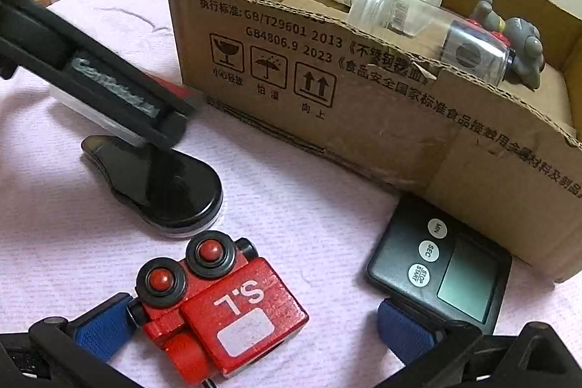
Input: For my lab report, what is the width of the red toy car?
Output: ~1.8 in
Input: Depth estimate for the small black digital timer, please.
Output: ~5.9 in
Input: Depth reading at the grey toy at (521, 34)?
Output: ~7.8 in
Input: Camera distance of the cardboard box at (391, 113)?
Output: ~5.7 in
